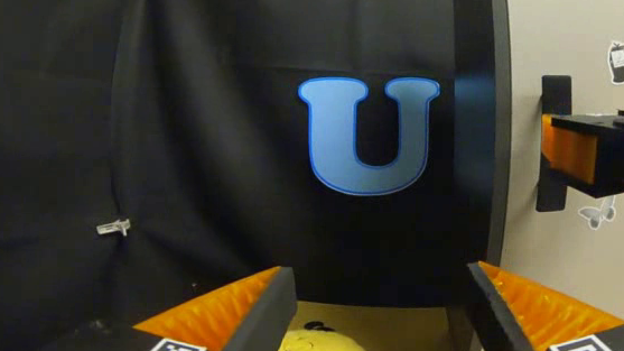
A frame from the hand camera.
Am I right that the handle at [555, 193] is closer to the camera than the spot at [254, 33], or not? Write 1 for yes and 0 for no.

1

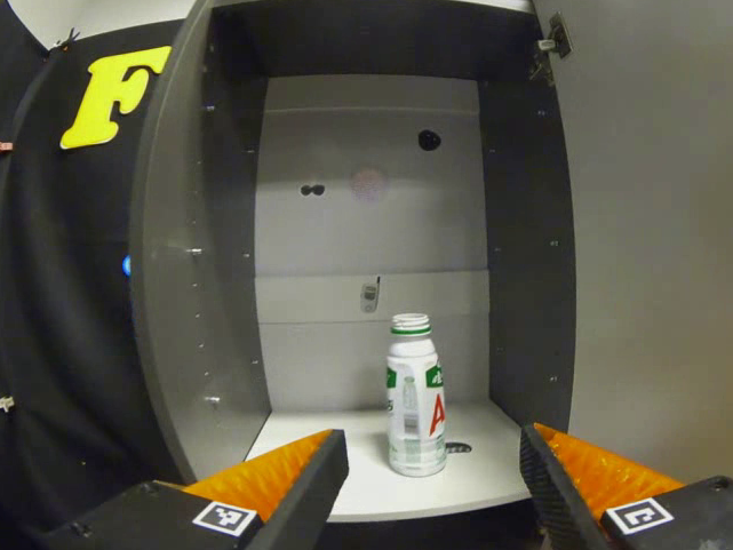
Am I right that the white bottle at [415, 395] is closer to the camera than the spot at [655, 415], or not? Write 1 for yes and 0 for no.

0

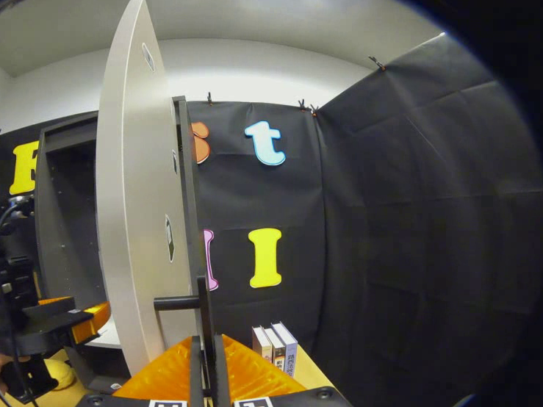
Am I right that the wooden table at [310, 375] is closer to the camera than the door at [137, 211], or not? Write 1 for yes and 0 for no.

0

